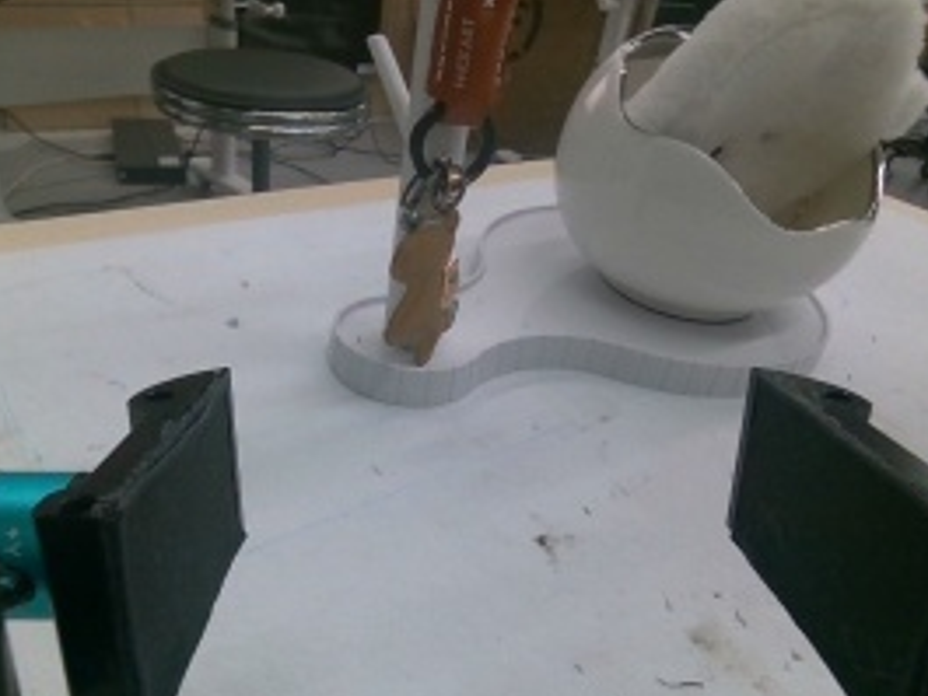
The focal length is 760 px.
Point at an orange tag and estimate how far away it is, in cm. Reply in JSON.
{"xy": [467, 99], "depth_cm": 23.1}
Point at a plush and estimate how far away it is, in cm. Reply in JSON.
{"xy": [789, 89], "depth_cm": 27.2}
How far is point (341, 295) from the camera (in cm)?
33.8
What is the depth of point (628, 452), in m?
0.271
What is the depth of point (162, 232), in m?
0.363
